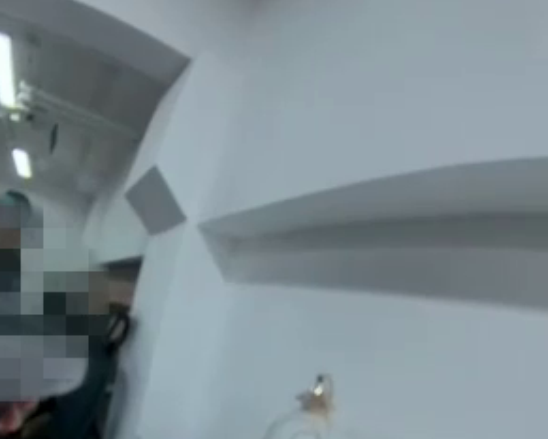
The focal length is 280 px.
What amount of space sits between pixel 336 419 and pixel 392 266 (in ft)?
1.035

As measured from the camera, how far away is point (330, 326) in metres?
0.565

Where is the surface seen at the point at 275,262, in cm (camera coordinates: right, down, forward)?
(0.6, 11.5, 77.1)

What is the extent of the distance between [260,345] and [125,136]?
2902 mm

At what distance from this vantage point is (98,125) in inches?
106.76

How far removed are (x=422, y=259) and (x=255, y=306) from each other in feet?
1.478

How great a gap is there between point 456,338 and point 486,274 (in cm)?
11.2

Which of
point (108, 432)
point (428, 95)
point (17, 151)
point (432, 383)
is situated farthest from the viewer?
point (17, 151)

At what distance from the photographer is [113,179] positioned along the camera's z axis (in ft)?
10.937

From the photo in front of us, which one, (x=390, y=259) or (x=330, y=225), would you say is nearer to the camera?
(x=390, y=259)

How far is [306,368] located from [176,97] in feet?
3.093

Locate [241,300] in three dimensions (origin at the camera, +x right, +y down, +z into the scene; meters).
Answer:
(-0.092, 0.236, 0.811)

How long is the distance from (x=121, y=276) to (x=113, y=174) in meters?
2.071

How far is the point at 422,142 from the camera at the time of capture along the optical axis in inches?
16.27

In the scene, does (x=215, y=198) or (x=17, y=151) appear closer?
(x=215, y=198)

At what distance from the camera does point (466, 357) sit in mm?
370

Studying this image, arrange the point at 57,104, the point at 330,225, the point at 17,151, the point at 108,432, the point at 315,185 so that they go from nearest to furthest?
the point at 315,185, the point at 330,225, the point at 108,432, the point at 57,104, the point at 17,151

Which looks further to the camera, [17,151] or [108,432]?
[17,151]

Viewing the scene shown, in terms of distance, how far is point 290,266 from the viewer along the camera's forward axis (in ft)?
2.376

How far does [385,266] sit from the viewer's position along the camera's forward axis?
0.542m

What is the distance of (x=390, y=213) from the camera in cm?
54.5

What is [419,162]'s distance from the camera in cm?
40.3

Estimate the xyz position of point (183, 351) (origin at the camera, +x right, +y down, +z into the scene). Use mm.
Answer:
(-273, 391, 761)
